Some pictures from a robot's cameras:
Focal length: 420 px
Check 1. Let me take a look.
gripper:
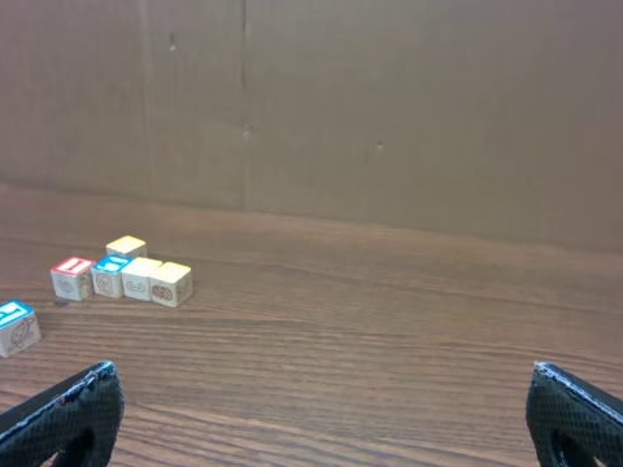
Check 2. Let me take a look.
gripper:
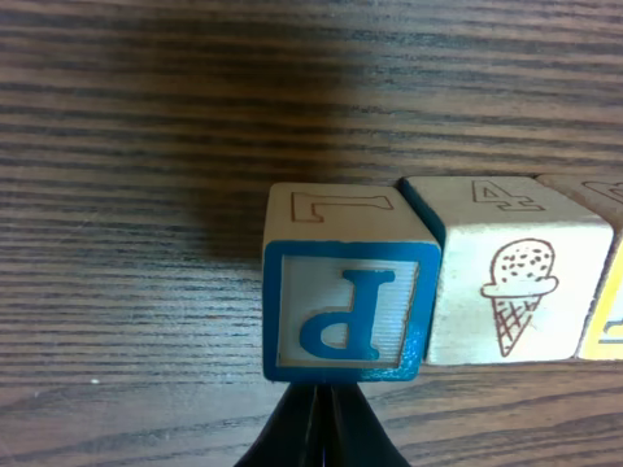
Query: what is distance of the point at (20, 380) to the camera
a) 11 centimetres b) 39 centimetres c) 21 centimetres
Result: a
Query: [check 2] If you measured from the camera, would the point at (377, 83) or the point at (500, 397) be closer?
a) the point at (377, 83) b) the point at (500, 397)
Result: a
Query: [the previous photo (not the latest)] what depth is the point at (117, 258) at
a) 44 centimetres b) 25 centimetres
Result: a
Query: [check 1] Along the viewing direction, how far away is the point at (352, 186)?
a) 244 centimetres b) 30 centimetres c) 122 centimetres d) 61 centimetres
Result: d
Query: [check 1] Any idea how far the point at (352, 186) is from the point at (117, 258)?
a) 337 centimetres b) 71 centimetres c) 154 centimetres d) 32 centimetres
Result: d
